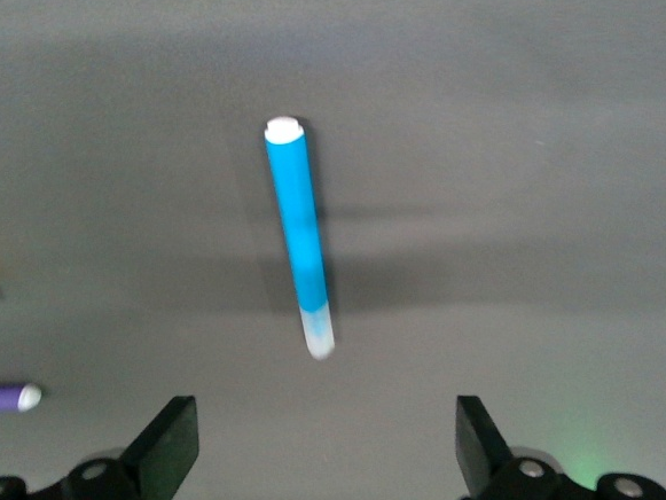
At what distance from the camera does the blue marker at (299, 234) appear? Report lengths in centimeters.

It's about 20.1 cm away.

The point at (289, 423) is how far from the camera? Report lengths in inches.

It's roughly 12.5 in from the lens.

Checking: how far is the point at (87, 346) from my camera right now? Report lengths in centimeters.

It's 28.5 cm away.

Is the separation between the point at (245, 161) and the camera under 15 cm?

No.

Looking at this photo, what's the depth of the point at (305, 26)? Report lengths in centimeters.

About 15.9 cm.

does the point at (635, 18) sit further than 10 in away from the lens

No.

